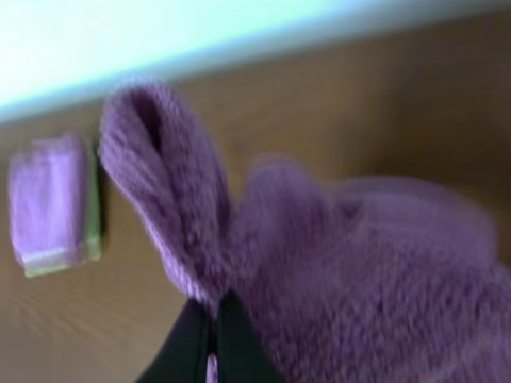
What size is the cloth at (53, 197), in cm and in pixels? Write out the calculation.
Actual size ≈ 18.9 cm
Edge pixels: (51, 139), (57, 270)
Apparent size = √((57 - 51)² + (270 - 139)²) = 131 px
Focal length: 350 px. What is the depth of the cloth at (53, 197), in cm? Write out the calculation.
Distance = focal length × actual size / apparent size = 350 × 18.9 / 131 = 50.5 cm
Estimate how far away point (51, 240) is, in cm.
44.8
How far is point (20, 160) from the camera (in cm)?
50.8
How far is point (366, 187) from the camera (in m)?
0.288
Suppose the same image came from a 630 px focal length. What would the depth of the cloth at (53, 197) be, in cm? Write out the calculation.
Distance = focal length × actual size / apparent size = 630 × 18.9 / 131 = 90.9 cm
